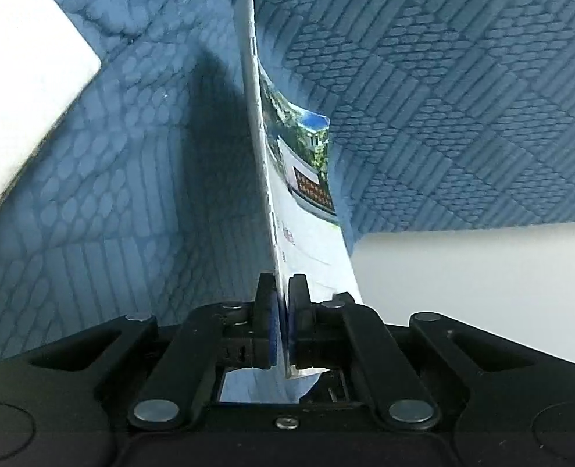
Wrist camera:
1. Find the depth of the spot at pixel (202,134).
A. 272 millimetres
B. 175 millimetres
A.
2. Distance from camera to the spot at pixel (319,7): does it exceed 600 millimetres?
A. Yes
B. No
B.
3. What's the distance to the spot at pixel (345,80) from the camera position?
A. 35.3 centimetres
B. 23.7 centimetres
A.
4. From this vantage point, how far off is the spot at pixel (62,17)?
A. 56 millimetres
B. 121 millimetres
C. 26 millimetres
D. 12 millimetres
B.
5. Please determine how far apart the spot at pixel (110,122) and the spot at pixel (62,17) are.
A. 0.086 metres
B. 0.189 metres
A.
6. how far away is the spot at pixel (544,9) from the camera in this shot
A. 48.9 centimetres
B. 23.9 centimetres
B.
